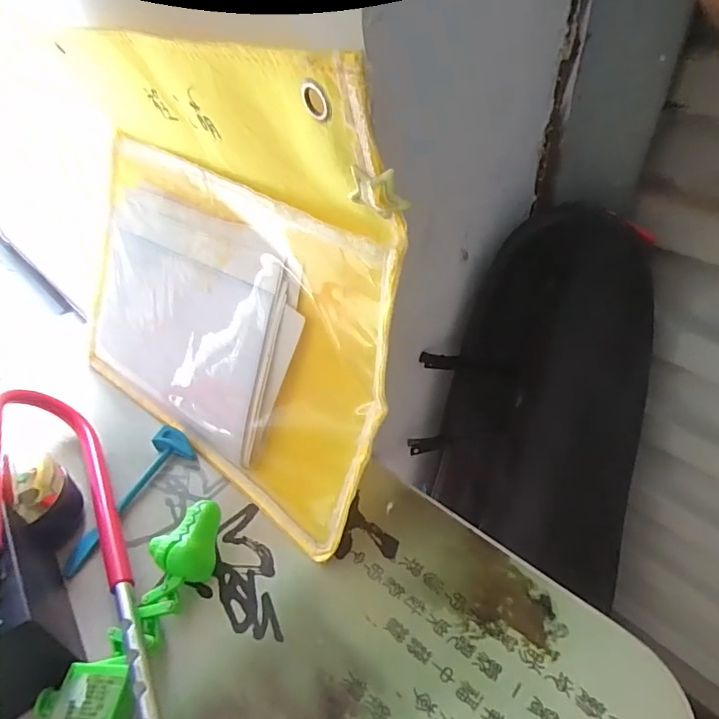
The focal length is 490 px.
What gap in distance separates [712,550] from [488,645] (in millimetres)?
307

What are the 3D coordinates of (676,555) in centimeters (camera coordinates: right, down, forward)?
(31.0, 19.2, 48.1)

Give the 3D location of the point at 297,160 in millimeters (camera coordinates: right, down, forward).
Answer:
(-32, -103, 253)

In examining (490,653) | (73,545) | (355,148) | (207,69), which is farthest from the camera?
(73,545)

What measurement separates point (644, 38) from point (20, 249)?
1907mm

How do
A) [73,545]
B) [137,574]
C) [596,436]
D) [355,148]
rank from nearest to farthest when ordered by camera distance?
[355,148] < [137,574] < [73,545] < [596,436]

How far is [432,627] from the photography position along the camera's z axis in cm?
28.9

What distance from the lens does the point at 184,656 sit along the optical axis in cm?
28.5

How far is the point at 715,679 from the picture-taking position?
503 mm

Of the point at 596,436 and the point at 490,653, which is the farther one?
the point at 596,436

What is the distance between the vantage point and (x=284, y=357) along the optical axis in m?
0.336

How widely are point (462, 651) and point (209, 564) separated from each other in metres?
0.161

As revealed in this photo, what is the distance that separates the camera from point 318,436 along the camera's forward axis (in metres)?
0.333

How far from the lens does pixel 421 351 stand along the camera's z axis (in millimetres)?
359

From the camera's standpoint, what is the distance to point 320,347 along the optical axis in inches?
12.55

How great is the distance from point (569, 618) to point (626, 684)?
3.9 centimetres

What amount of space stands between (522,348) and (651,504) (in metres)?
0.239

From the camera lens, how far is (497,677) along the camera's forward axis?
0.268m

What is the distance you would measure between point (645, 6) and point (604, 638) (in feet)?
1.167

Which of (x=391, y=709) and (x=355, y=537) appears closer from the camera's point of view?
(x=391, y=709)

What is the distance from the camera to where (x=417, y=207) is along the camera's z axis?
0.290 meters

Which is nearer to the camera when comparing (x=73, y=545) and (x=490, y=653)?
(x=490, y=653)

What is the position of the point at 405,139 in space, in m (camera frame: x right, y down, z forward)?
(0.026, -0.123, 0.275)
